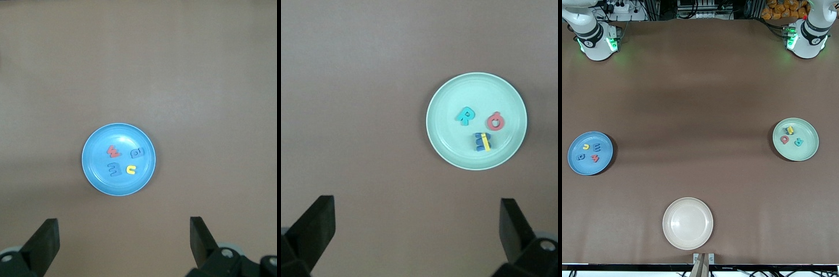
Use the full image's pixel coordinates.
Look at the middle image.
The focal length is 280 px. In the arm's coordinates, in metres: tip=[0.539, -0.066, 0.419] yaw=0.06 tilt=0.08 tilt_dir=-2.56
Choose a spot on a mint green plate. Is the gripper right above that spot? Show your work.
Mint green plate: at (443, 143)
Going straight down, the gripper lands at: (444, 110)
Gap right in the picture ~ -0.002 m
Gap up in the picture ~ -0.070 m
Picture right, in the arm's axes = (cos(yaw), sin(yaw)) = (cos(0.06), sin(0.06)) = (0.998, 0.060)
Picture up, in the arm's axes = (-sin(yaw), cos(yaw)) = (-0.060, 0.998)
Move = gap right * picture right + gap up * picture up = -0.002 * (0.998, 0.060) + (-0.070) * (-0.060, 0.998) = (0.002, -0.070) m
Goal = tip + move = (0.539, -0.066) + (0.002, -0.070) = (0.541, -0.136) m
Distance to move = sqrt(0.002**2 + (-0.070)**2) = 0.070 m
Lined up (within 0.02 m)? 0.070 >= 0.02, so no
